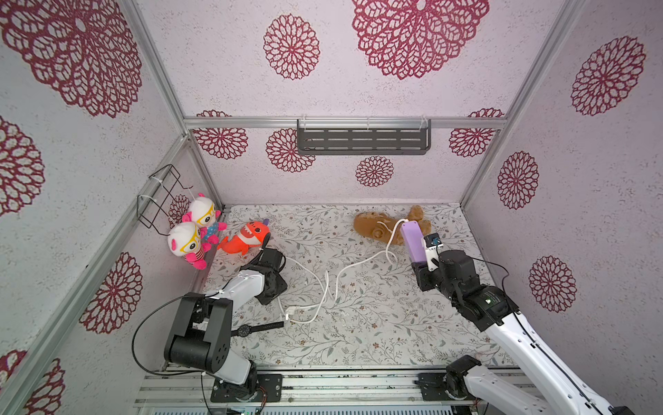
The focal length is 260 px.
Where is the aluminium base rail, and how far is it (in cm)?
(333, 390), 75.7 cm
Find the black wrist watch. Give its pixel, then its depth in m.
(243, 330), 0.861 m
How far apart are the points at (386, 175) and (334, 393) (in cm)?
87.0
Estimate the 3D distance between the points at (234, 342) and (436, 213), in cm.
99.8
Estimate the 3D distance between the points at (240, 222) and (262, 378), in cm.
66.1
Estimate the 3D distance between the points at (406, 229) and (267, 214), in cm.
68.4
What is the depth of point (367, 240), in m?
1.108
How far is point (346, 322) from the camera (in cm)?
88.5
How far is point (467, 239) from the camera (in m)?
1.112
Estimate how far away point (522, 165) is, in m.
0.912
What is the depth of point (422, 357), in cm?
81.4
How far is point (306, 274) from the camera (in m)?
1.005
